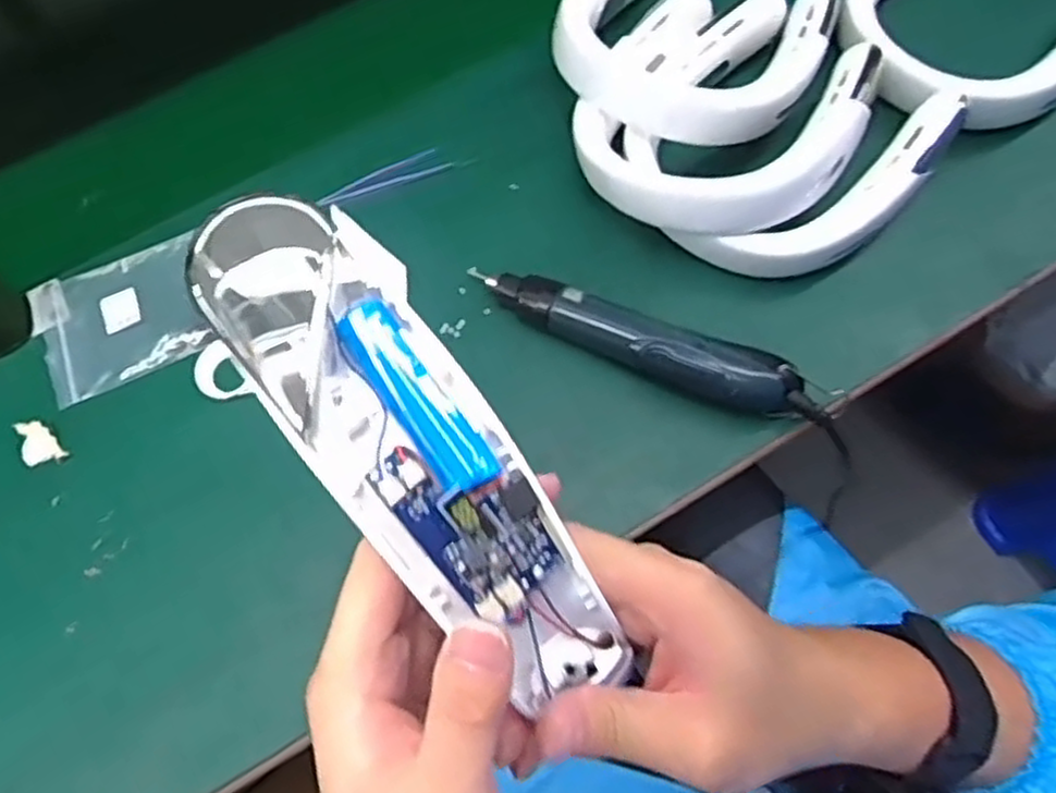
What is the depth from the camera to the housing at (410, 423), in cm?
25.8
